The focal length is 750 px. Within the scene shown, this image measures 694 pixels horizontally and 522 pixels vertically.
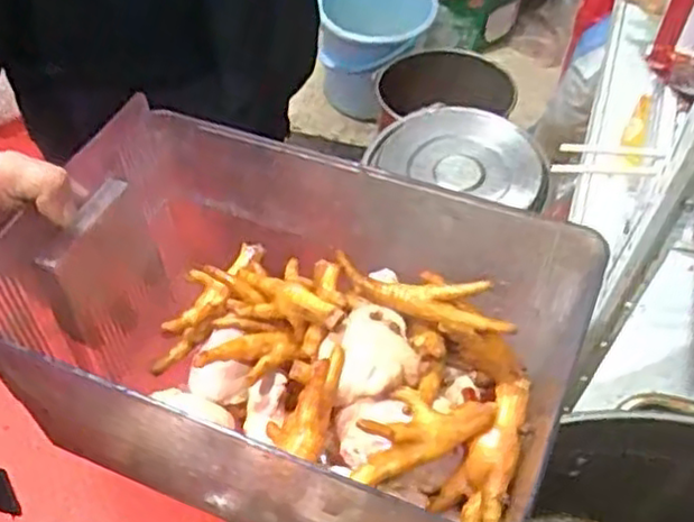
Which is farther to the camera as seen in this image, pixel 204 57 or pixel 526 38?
pixel 526 38

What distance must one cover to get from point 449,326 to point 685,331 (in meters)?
0.600

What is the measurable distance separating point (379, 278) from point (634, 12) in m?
0.968

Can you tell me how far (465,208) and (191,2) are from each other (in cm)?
51.3

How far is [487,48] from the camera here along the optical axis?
7.622 ft

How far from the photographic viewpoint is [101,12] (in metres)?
0.844

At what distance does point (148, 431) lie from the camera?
400 mm

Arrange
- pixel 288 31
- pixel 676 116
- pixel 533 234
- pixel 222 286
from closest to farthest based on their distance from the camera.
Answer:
pixel 533 234
pixel 222 286
pixel 676 116
pixel 288 31

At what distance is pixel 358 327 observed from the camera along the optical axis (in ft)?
1.606

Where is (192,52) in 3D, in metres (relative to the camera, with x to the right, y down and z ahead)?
(-0.181, -0.242, 0.890)

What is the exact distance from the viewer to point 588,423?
0.554 meters

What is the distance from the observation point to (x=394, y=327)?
49.3 cm

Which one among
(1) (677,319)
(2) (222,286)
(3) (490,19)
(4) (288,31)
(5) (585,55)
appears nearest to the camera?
(2) (222,286)

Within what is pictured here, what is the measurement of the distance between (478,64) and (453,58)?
67 millimetres

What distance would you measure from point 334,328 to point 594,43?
1.413 m

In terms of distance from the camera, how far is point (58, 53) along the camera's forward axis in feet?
2.965

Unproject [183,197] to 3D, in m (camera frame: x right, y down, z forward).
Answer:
(-0.125, -0.048, 0.571)

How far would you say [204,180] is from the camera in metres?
0.556

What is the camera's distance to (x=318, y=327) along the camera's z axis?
0.486 m

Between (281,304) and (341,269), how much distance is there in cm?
5.6

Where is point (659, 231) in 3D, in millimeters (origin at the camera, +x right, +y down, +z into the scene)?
(223, -19, 570)

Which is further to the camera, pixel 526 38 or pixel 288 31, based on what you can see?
pixel 526 38

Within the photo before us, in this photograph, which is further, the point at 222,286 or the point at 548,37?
the point at 548,37
